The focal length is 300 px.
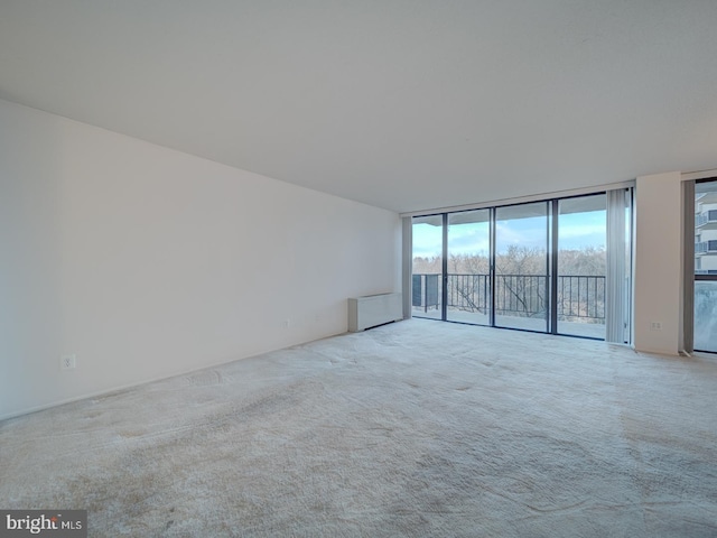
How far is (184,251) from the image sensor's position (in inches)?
127

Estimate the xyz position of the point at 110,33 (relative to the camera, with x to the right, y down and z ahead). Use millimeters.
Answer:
(-1318, -1252, 1584)

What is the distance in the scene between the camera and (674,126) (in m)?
2.59

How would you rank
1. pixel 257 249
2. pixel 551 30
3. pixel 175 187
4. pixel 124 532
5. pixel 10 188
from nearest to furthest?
pixel 124 532
pixel 551 30
pixel 10 188
pixel 175 187
pixel 257 249

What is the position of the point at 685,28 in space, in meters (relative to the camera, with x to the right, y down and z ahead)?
(1.67, -1.23, 1.52)

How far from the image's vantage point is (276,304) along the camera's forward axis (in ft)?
13.7

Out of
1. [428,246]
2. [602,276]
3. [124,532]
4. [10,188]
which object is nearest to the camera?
[124,532]

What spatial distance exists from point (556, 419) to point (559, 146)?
256 cm

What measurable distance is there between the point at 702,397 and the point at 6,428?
5.57m

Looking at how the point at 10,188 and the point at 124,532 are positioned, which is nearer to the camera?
the point at 124,532

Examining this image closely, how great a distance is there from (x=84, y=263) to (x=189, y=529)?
2404 millimetres

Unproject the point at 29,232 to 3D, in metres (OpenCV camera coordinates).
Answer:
(-2.59, -0.29, 2.35)

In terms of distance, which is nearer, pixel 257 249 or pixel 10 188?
pixel 10 188

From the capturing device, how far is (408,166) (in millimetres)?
3666

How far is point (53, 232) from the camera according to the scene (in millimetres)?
2449

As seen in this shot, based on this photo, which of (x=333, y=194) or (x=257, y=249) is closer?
(x=257, y=249)

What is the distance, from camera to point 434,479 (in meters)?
1.64

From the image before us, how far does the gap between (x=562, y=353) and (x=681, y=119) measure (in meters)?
2.81

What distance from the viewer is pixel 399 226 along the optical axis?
22.3 ft

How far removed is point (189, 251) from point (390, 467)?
9.48 ft

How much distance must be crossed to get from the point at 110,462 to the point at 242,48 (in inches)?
99.7

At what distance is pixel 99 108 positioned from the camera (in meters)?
2.34

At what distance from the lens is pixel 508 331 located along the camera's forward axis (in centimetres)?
538
